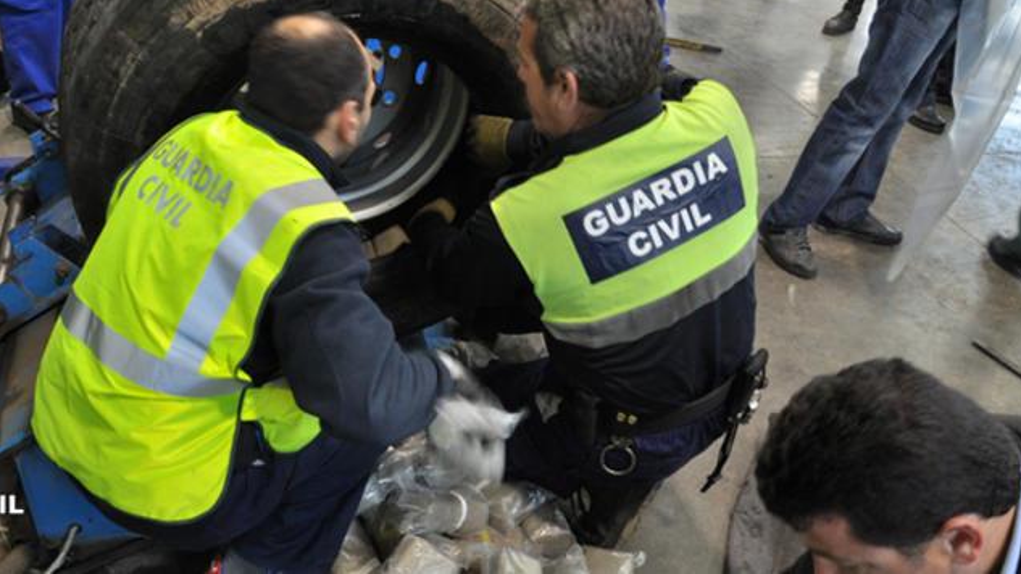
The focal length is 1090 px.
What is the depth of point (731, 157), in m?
1.92
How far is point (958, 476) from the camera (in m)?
1.38
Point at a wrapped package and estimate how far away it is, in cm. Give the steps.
Pixel: (428, 515)
Edge pixels: (370, 526), (486, 505)
Span in the image = sqrt((486 - 370)^2 + (526 - 505)^2) = 118 px
True span: about 23.6 cm
Depth = focal length * true span / span in the image = 1090 * 23.6 / 118 = 218.0 cm
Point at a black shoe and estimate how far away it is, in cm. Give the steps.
Pixel: (607, 511)
Edge pixels: (573, 531), (660, 482)
Span in the image = sqrt((660 - 573)^2 + (531 - 482)^2) = 100 px
True span: about 20.6 cm
Depth = focal length * true span / span in the image = 1090 * 20.6 / 100 = 224.5 cm
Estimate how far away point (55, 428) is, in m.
1.83
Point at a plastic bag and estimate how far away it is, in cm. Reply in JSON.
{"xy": [975, 94], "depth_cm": 287.5}
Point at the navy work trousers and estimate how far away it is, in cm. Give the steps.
Pixel: (576, 444)
Edge pixels: (479, 376), (683, 463)
Span in the image = sqrt((683 - 479)^2 + (463 - 376)^2) = 222 px
True span: about 44.7 cm
Depth = focal length * true span / span in the image = 1090 * 44.7 / 222 = 219.5 cm
